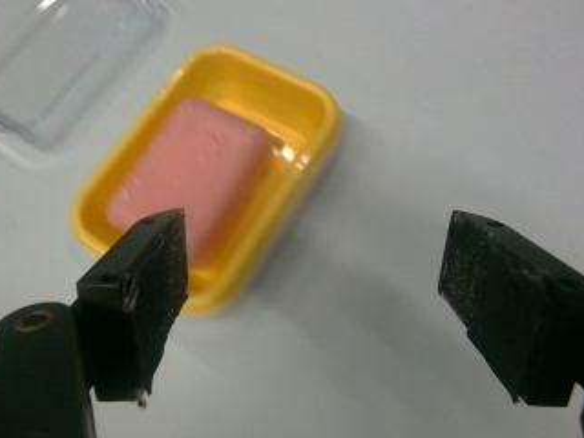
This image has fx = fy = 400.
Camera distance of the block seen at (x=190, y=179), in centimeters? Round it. 18 cm
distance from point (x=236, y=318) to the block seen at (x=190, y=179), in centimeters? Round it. 7 cm
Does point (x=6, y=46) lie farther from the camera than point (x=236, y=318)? yes
